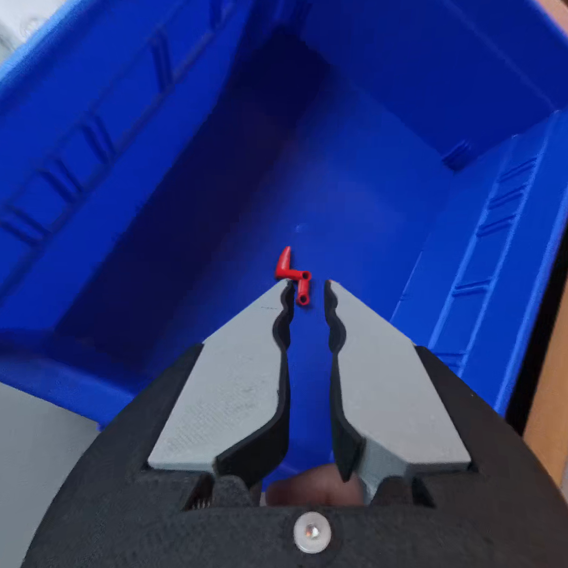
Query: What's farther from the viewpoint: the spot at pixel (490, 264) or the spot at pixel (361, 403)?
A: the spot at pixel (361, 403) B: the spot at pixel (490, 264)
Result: B
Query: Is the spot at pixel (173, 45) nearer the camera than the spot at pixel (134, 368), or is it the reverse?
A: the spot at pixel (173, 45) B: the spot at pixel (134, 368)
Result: A
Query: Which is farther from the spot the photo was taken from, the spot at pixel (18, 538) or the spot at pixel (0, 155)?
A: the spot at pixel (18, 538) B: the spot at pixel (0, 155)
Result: A
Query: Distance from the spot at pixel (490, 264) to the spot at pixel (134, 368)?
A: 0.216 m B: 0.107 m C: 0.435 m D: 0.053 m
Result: A
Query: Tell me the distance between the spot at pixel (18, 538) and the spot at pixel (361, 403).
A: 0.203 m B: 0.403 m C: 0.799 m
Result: A
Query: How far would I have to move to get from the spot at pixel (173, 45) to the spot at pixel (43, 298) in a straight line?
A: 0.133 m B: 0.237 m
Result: A
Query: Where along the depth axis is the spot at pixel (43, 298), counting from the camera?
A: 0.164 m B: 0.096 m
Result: A
